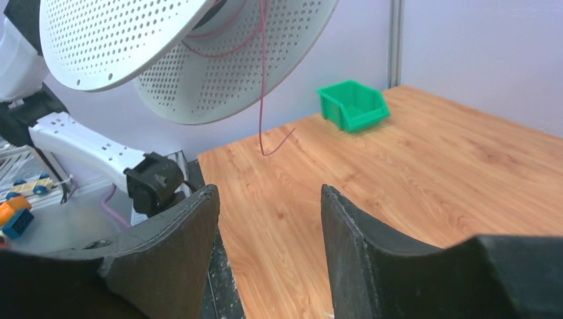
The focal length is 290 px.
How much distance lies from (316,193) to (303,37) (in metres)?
0.440

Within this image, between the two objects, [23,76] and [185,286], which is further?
[23,76]

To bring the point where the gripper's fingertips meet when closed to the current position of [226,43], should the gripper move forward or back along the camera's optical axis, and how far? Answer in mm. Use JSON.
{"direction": "forward", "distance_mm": 34}

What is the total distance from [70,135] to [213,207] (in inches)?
19.11

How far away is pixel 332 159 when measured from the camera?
656 millimetres

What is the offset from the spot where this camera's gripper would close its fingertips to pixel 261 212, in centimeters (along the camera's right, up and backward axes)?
(-2.8, -8.8, -40.0)

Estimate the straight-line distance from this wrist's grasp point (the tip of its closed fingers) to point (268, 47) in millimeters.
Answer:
84

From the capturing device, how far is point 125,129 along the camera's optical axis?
28.84 inches

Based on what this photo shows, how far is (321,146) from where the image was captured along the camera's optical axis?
28.06 inches

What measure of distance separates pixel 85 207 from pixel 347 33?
2.719 ft

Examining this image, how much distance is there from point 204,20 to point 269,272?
367 millimetres

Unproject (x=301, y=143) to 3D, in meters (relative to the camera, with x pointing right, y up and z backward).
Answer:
(0.060, 0.038, -0.742)

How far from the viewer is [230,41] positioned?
182mm

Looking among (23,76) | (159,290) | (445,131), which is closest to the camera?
(159,290)

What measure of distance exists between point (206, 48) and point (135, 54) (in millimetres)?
79

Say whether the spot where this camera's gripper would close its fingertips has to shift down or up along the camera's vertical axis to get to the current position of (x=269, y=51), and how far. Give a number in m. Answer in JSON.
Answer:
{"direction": "up", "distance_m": 0.080}

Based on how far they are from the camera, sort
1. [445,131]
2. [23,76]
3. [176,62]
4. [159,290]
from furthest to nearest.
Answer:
[445,131], [23,76], [176,62], [159,290]

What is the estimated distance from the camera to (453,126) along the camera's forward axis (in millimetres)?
681

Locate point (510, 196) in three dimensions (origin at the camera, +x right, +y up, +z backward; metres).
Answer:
(0.391, -0.065, -0.476)

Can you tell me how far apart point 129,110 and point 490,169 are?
813 millimetres

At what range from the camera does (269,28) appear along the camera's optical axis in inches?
6.57

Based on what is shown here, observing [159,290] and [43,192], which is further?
[43,192]

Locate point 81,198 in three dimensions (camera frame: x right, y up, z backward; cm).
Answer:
(-48.5, -10.0, -69.6)

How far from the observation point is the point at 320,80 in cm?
86.8

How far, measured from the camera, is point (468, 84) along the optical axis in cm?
72.8

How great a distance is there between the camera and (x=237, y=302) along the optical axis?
0.408 m
